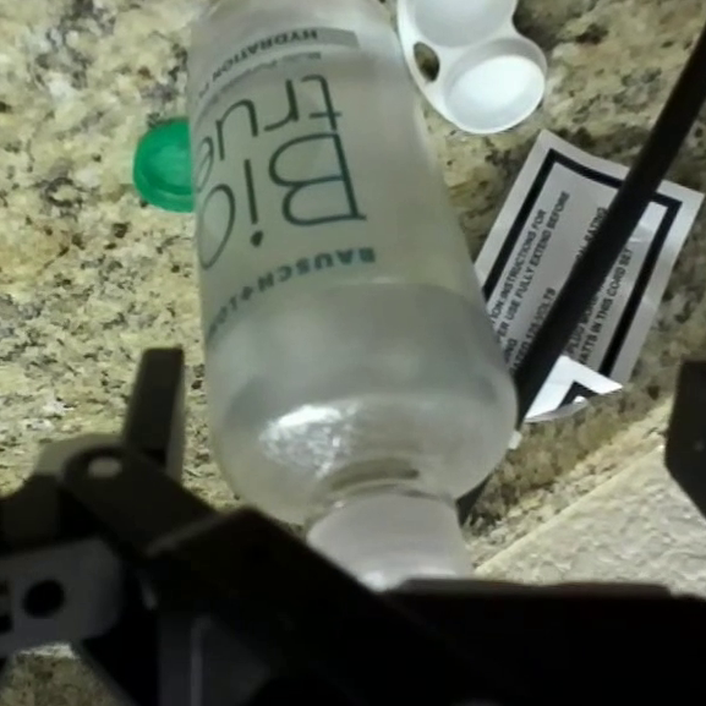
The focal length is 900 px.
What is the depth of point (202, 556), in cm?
9.0
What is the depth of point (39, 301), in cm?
33.4
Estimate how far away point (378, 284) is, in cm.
16.7
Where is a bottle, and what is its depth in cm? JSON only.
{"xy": [359, 384], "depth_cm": 15.6}
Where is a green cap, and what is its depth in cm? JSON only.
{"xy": [163, 164], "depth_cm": 28.2}
